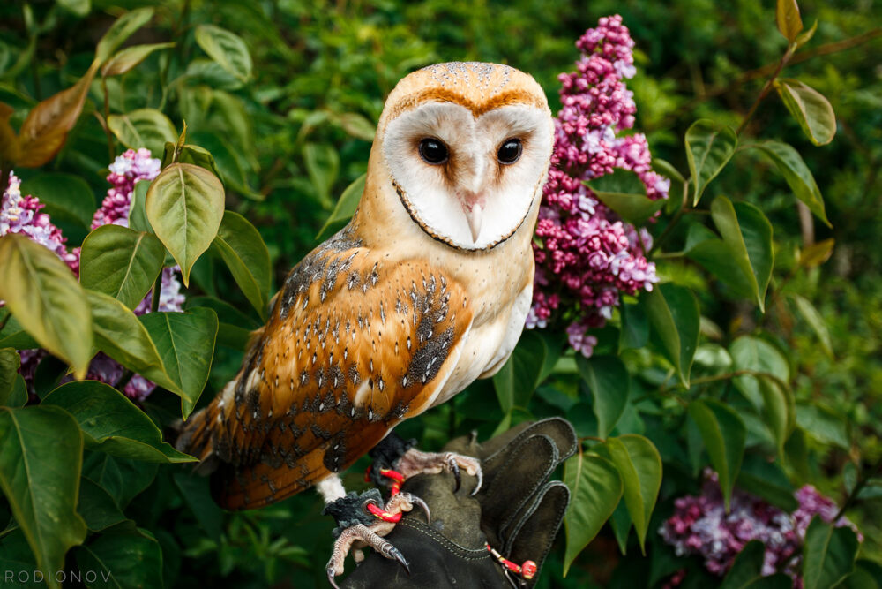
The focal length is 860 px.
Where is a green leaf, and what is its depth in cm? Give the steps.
Location: (113, 423)
Endpoints: (55, 389), (192, 460)
Apparent span = √((192 − 55)² + (460 − 389)²) = 154 px
Actual span ≈ 6.6 cm
Distance from the camera = focal length × actual span / apparent span = 860 × 6.6 / 154 = 36.9 cm
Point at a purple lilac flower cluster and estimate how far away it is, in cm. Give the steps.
Location: (571, 206)
Endpoints: (579, 349), (609, 18)
Apparent span = √((609 − 579)² + (349 − 18)²) = 332 px
Actual span ≈ 17.5 cm
Distance from the camera = focal length × actual span / apparent span = 860 × 17.5 / 332 = 45.3 cm
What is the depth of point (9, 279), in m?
0.28
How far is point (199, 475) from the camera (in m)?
0.48
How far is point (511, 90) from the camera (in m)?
0.36
